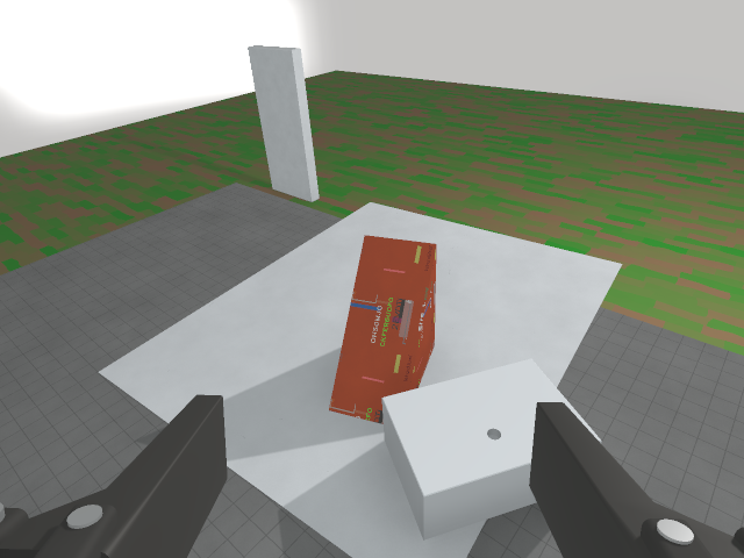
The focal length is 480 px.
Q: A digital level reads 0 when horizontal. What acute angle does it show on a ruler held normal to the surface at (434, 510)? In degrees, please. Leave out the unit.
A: 0
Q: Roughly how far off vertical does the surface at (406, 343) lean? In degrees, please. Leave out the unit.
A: 43
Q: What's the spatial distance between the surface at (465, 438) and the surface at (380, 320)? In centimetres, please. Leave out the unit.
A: 12
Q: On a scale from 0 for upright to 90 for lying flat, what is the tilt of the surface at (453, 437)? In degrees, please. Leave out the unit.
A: 90
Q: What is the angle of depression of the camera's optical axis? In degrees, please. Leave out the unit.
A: 33
